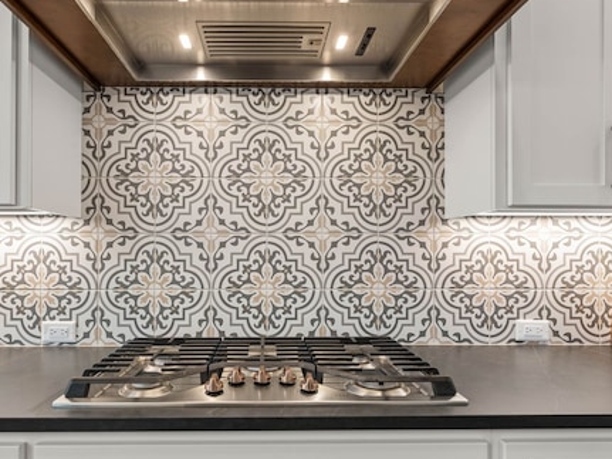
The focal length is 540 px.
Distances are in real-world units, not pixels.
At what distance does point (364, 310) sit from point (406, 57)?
776mm

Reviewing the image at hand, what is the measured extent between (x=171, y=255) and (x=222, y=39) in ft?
2.24

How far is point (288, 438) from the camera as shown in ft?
3.30

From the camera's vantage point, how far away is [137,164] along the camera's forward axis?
1.73 meters

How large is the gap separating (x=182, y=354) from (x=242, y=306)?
37 cm

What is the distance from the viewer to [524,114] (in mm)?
1423

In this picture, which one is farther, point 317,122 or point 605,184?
point 317,122

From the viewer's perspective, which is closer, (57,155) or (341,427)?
(341,427)

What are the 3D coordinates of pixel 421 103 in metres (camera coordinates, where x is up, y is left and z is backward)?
(0.41, -0.37, -1.81)

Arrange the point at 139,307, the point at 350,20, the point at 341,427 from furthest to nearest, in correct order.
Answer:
the point at 139,307, the point at 350,20, the point at 341,427

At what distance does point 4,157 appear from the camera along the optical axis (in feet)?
4.37

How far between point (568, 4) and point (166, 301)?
1399 millimetres

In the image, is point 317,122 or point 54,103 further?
point 317,122

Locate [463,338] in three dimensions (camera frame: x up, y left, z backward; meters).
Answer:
(-0.36, -0.51, -1.79)

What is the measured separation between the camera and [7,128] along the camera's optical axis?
1.34 meters

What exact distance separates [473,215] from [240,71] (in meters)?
0.80

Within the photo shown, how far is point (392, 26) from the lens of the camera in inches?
55.7

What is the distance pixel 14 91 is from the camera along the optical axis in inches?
53.3

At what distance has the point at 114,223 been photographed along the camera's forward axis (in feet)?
5.64

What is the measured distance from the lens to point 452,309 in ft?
5.88

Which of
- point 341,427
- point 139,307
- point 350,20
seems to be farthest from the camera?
point 139,307

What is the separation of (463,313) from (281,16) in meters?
1.07

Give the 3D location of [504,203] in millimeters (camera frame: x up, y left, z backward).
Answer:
(63, -504, -1422)
